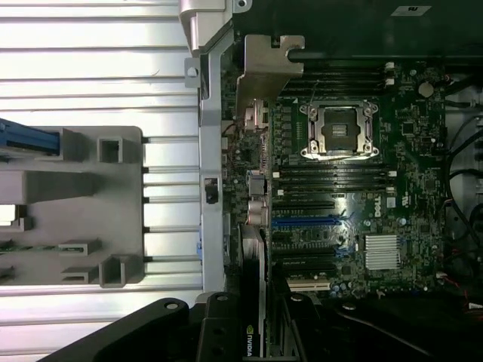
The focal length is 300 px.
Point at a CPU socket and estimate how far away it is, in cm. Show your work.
Position in the image: (339, 124)
Endpoints: (308, 131), (372, 130)
Size in the image = √((372 − 308)² + (131 − 130)²) = 64 px
Actual size ≈ 8.2 cm
Depth = focal length × actual size ÷ size in the image = 300 × 8.2 ÷ 64 = 38.4 cm
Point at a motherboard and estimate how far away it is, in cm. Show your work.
Position in the image: (333, 166)
Endpoints: (332, 63), (336, 297)
Size in the image = √((336 − 332)² + (297 − 63)²) = 234 px
Actual size ≈ 30.0 cm
Depth = focal length × actual size ÷ size in the image = 300 × 30.0 ÷ 234 = 38.5 cm
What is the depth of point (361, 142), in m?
0.378
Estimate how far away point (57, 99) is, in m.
0.390
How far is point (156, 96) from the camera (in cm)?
39.3
